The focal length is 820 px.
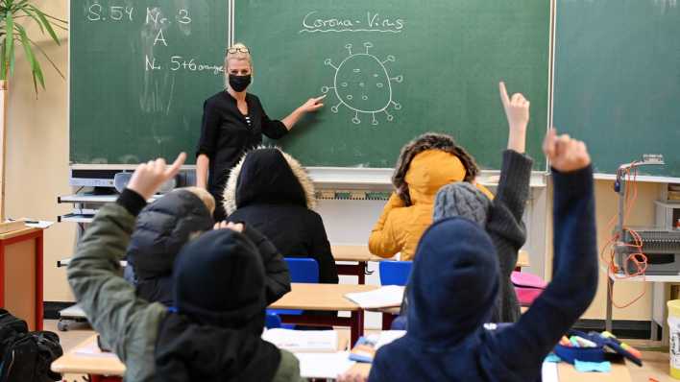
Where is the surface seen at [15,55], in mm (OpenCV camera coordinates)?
(-2351, -986, 5965)

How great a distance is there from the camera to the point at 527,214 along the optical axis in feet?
18.2

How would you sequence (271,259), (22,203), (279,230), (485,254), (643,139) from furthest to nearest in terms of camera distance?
(22,203) > (643,139) > (279,230) > (271,259) > (485,254)

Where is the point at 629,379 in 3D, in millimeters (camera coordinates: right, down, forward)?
(822, 536, 2334)

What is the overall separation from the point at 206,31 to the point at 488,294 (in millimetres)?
4223

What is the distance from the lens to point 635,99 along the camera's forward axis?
499 centimetres

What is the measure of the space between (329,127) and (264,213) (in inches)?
70.7

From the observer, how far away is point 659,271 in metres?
4.71

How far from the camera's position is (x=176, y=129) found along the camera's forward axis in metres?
5.54

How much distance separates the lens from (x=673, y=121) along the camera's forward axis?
486cm

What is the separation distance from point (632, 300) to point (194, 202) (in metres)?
4.00

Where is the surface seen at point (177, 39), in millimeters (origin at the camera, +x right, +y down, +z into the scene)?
(-1088, -1011, 5496)

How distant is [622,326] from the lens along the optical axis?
5.65 m

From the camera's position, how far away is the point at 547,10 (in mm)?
5203

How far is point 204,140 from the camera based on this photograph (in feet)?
17.1

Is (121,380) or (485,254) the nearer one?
(485,254)

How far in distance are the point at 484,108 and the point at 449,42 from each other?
1.57ft

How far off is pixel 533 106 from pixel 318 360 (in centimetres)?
319

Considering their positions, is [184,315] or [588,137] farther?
[588,137]

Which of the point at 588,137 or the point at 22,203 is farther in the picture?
the point at 22,203

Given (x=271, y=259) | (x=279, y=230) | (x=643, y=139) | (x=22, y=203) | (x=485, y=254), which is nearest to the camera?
(x=485, y=254)

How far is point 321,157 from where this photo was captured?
213 inches

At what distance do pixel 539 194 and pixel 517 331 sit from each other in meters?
4.06
